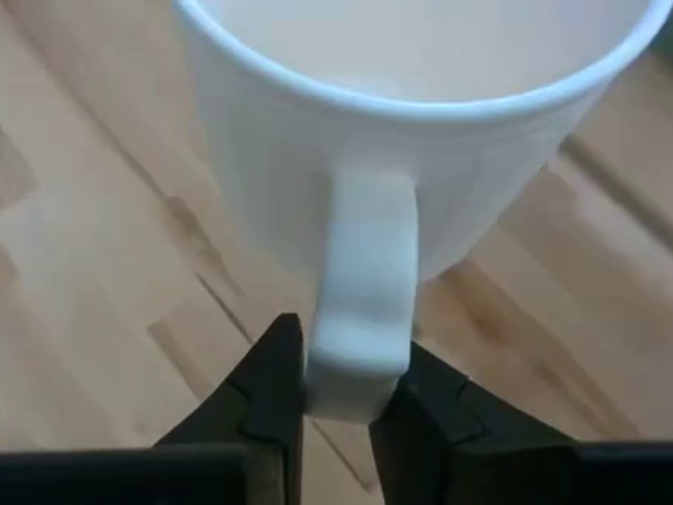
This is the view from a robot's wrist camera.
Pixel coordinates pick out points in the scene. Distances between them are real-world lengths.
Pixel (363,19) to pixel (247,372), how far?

About 9.9 centimeters.

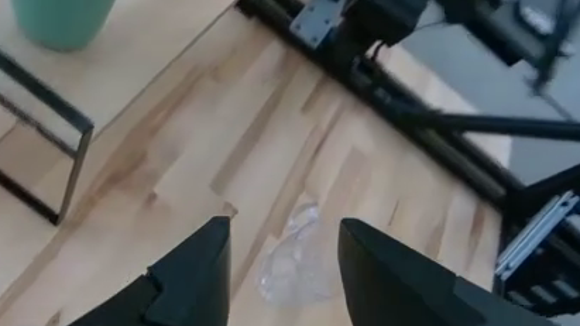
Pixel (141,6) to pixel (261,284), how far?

About 30.2 centimeters.

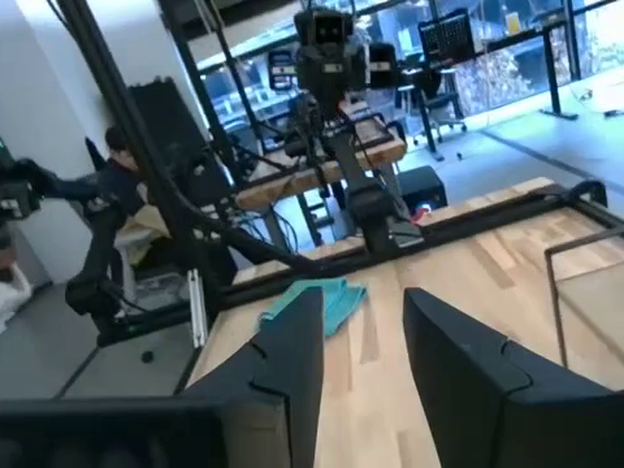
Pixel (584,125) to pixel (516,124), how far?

About 85.8 centimeters.

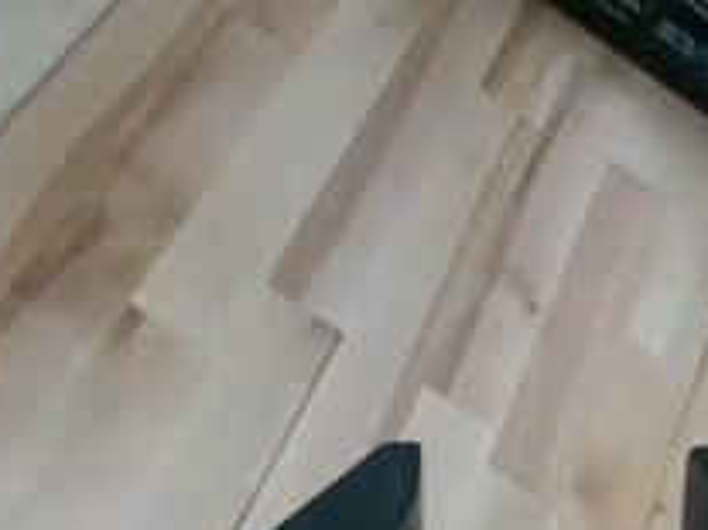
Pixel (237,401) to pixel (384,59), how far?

About 22.2 centimeters.

